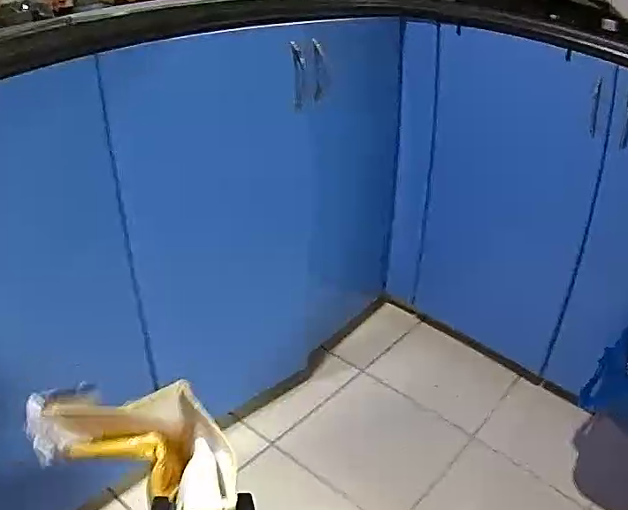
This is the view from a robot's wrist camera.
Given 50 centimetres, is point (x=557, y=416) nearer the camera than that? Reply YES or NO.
NO
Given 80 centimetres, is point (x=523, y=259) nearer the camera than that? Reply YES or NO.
NO
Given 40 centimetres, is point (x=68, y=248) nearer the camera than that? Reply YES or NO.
NO
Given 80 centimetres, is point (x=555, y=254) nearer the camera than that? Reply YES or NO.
NO
